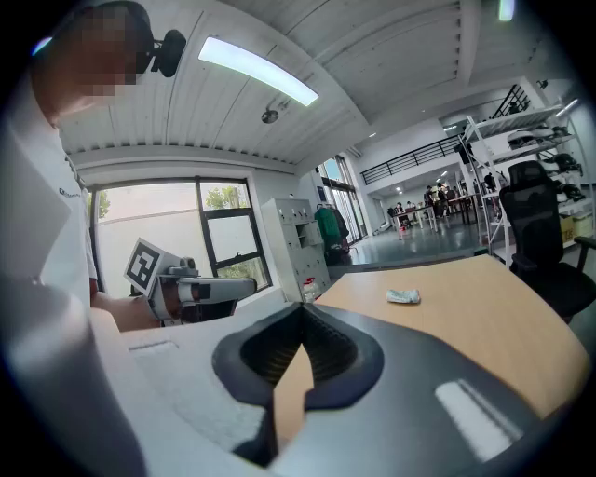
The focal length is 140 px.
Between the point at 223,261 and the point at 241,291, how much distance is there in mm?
2235

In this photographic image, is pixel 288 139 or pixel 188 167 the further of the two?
pixel 288 139

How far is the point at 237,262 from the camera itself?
222.4 cm

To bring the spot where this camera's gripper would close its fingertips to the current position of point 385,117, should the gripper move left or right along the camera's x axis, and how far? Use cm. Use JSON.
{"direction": "right", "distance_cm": 136.6}

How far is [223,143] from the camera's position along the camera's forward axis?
5.783ft

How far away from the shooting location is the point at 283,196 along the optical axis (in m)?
2.855

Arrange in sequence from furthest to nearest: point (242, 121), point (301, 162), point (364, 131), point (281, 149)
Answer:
point (301, 162), point (281, 149), point (364, 131), point (242, 121)

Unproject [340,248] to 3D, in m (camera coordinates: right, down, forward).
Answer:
(0.949, 0.384, 3.500)

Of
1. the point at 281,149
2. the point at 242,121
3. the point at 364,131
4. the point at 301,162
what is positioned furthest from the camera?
the point at 301,162

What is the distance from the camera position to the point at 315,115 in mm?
1758

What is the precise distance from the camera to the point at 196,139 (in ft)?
4.803

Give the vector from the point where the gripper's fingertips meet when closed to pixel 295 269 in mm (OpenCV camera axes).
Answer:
(-111, 526, 2075)

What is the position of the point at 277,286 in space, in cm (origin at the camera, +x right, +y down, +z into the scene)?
(-48.5, 99.1, 249.1)

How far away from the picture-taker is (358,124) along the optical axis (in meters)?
1.995

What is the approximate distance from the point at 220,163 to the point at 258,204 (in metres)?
0.944

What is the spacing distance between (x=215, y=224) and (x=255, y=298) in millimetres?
1380

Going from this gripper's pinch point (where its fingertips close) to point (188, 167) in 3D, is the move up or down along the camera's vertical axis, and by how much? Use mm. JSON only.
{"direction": "up", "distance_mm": 999}

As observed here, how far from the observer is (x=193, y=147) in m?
1.554

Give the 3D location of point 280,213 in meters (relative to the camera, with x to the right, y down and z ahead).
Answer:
(-0.354, -0.308, 2.194)

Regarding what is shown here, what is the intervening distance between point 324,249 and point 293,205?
1.543 meters

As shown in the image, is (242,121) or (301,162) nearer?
(242,121)

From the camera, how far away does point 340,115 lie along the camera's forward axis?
1.830 meters

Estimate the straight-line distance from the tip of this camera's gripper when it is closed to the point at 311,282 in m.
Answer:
2.096

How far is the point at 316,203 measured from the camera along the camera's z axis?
3.595 metres

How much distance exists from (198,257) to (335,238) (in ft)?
9.287

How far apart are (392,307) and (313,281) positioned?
66.38 inches
